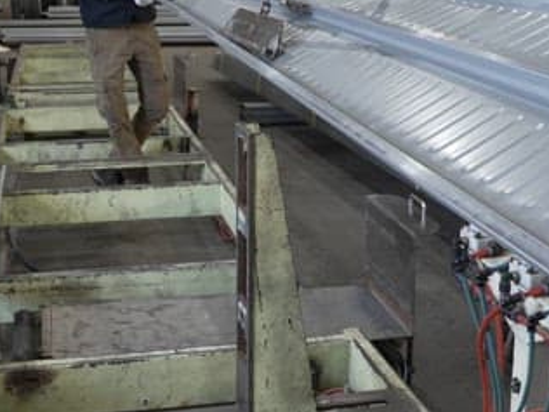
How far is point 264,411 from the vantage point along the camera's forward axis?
5.34 feet

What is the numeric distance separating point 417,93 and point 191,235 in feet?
5.62

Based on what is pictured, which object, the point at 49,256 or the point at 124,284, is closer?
the point at 124,284

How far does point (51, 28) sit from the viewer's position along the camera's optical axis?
7.89m

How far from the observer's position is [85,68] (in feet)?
18.6

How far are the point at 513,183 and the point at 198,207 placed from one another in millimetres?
1607

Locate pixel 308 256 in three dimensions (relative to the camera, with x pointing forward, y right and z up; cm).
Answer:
(328, 13, -19)

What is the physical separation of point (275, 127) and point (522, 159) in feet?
13.0

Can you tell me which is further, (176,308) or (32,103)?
(32,103)

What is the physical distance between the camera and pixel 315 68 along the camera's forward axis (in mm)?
2538

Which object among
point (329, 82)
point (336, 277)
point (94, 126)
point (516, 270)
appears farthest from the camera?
point (94, 126)

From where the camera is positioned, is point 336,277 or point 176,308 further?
point 336,277

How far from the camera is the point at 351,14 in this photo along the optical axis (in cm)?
293

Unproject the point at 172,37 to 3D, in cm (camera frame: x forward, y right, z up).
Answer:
(873, -103, 171)

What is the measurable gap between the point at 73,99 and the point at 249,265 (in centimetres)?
298

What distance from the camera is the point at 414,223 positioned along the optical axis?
1.91m

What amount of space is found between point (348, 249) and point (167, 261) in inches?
27.5

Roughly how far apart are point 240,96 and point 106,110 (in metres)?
2.98

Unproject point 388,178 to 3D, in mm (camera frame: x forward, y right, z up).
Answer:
(4415, 568, 140)

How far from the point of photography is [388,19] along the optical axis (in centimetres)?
280

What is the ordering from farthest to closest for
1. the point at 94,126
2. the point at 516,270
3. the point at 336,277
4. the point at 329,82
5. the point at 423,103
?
the point at 94,126 > the point at 336,277 > the point at 329,82 > the point at 423,103 > the point at 516,270

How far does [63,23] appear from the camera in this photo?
807cm

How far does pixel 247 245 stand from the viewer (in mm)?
1550
